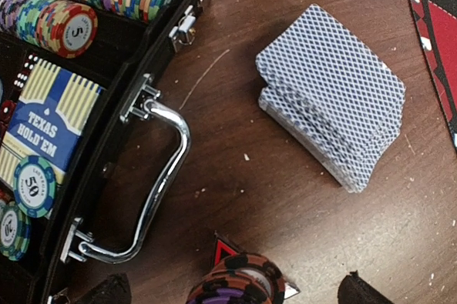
Should someone behind the camera, looking the same way, grab the disc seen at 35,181 with their right or left hand to avoid reaching across their body? Answer: left
If you stood in front of the camera, facing it, which way, left or right, would you turn your head to look straight at the black case seen at 129,65? Answer: right
Would telling the robot to swing its gripper leftward in the camera frame send it away from it or toward it, with respect to the disc? Answer: toward it
